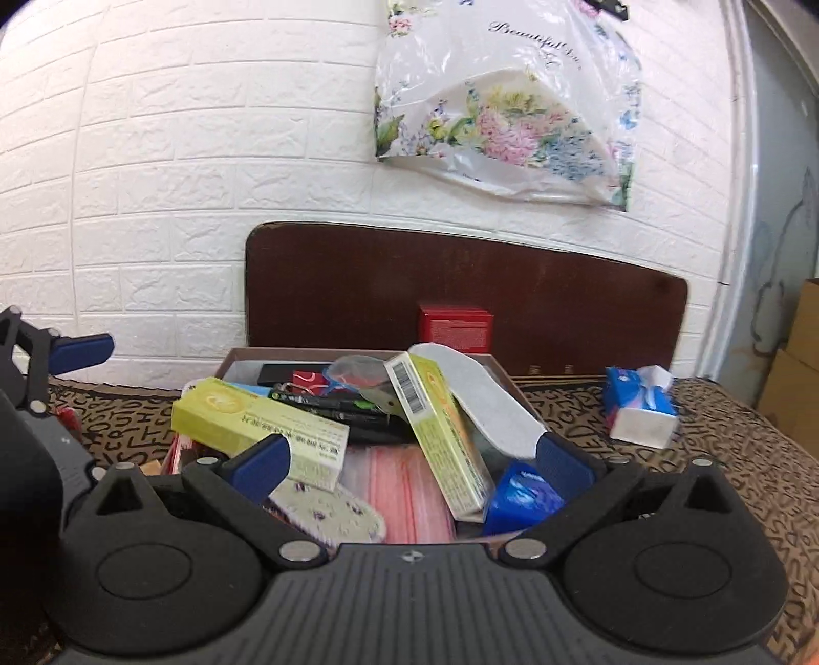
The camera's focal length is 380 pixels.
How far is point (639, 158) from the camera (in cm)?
52.0
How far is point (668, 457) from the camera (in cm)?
44.6
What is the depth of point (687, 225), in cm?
60.3
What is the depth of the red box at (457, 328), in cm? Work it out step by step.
Physical span ~ 10.2 cm
Edges: (419, 326), (491, 331)
Span in the image = sqrt((491 - 419)**2 + (331 - 326)**2) = 72 px
Depth = focal length * physical span / span in the image = 380 * 10.2 / 72 = 53.8 cm
